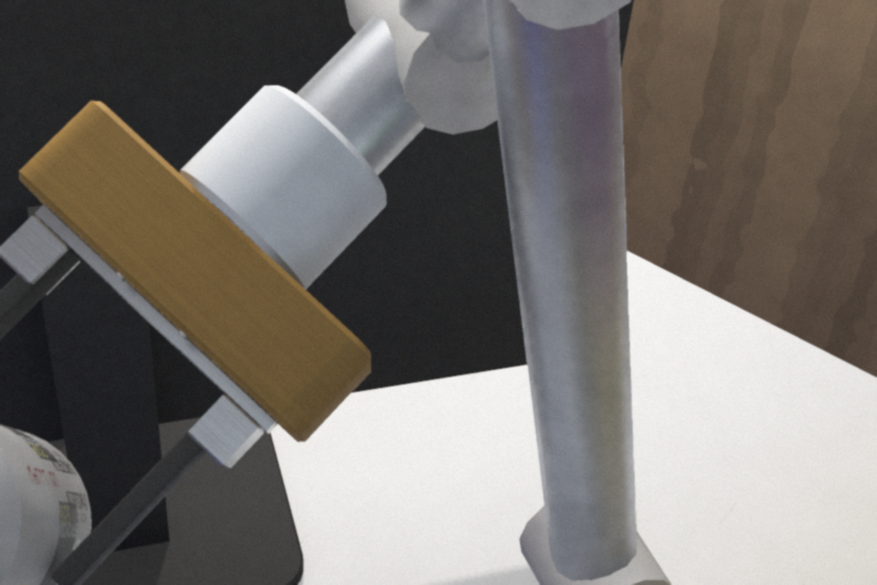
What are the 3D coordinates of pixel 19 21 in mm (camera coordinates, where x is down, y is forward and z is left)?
(-128, 662, 198)

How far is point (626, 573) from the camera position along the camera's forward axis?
2.469 ft

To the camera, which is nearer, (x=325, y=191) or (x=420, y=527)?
(x=325, y=191)

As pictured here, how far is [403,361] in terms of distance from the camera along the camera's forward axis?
89.8 cm

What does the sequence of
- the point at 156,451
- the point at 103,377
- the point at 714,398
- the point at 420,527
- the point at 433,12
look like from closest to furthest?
the point at 433,12
the point at 103,377
the point at 156,451
the point at 420,527
the point at 714,398

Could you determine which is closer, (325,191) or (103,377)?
(325,191)

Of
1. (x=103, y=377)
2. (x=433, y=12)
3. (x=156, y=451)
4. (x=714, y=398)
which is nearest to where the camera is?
(x=433, y=12)

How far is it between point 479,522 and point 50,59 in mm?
442

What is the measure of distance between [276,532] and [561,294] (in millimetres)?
404

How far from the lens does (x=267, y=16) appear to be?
27.47 inches

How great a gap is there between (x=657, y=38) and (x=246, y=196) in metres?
0.94

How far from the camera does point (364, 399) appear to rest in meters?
1.03

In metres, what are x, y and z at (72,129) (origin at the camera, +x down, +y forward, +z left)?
(-0.065, 0.554, 0.145)

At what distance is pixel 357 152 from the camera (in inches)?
21.94

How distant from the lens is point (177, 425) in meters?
0.98

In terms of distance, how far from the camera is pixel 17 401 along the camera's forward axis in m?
0.83

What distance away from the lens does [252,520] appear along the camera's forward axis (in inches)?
36.59

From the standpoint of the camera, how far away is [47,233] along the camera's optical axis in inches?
22.03

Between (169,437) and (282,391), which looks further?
(169,437)

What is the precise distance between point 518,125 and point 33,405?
0.43m

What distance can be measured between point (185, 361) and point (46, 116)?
0.649ft

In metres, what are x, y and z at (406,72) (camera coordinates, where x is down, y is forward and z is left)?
(-0.088, 0.562, 0.013)

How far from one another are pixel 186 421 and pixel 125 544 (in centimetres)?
11.5
